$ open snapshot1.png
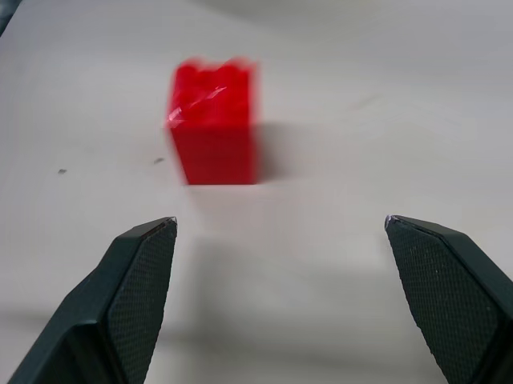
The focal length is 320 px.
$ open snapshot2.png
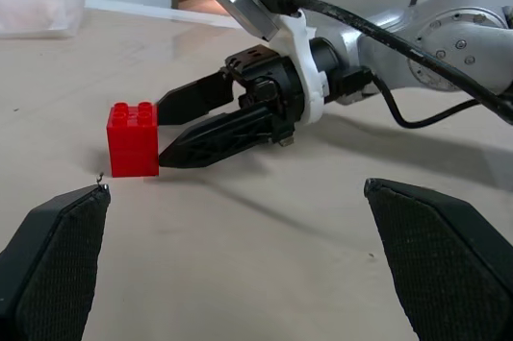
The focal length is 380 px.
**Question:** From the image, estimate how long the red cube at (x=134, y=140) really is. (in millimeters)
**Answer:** 48

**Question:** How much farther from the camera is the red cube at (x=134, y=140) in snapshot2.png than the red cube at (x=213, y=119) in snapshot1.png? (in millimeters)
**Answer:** 142

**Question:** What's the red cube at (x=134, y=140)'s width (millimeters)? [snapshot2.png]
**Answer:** 32

